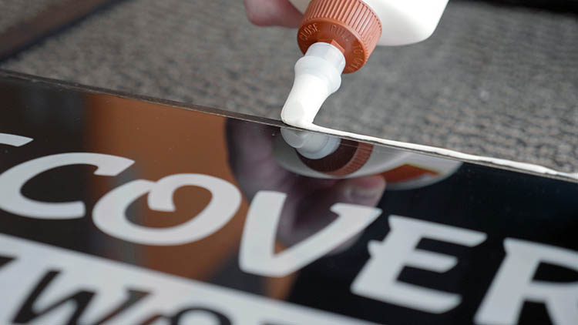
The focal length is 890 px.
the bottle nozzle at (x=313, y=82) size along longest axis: 2.9 cm.
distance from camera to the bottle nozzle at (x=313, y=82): 29.0 cm.
